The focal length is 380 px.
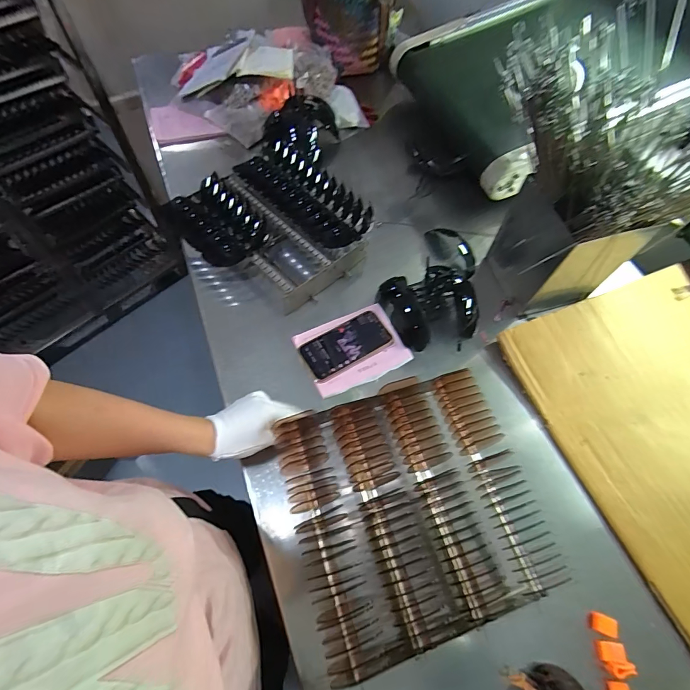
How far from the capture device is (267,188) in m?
0.757

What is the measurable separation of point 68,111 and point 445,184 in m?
1.054

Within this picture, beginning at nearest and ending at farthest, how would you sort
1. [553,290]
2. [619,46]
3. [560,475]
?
[619,46], [560,475], [553,290]

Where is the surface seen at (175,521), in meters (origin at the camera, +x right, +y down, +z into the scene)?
(-0.150, 0.157, 0.340)

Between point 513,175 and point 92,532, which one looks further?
point 513,175

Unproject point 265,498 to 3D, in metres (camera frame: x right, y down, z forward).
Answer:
(-0.115, 0.223, 0.557)

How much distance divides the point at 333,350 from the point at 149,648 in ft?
1.527

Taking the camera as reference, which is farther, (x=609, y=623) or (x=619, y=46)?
(x=609, y=623)

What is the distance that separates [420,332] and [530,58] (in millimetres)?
400

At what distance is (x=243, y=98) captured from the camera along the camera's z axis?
913mm

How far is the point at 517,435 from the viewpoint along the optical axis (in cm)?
62.2

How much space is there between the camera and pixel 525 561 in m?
0.559

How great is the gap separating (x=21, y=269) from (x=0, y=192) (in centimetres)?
25.8

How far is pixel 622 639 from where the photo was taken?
490 millimetres

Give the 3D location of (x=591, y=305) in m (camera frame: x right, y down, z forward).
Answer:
(0.455, -0.073, 0.707)

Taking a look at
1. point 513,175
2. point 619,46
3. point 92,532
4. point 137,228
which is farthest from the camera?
point 137,228

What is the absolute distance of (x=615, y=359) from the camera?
66.8 cm

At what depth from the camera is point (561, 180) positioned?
1.757 ft

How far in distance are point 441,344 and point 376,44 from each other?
2.818 feet

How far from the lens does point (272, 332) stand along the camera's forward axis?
678mm

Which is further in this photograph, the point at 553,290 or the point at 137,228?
the point at 137,228

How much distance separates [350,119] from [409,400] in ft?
2.382

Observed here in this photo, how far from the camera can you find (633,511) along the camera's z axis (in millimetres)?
567
